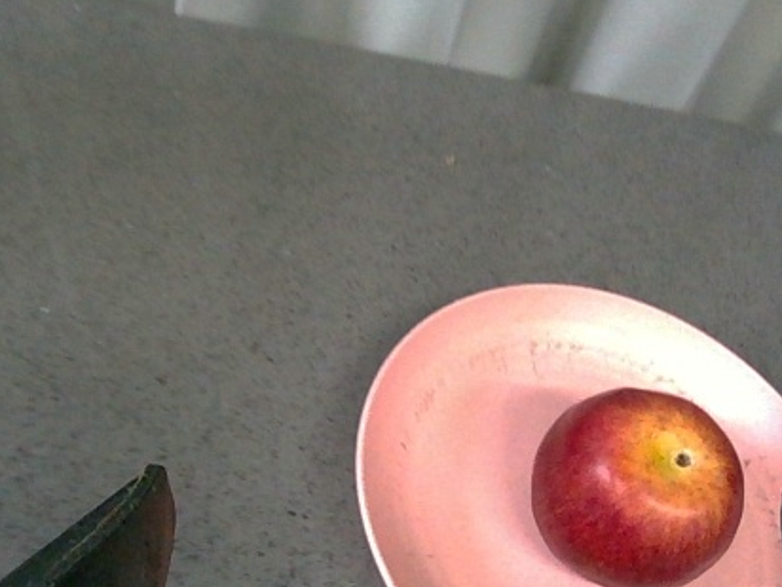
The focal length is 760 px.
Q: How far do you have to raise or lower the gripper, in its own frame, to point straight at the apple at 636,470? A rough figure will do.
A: down: 0.11 m
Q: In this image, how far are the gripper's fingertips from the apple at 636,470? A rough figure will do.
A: roughly 0.19 m
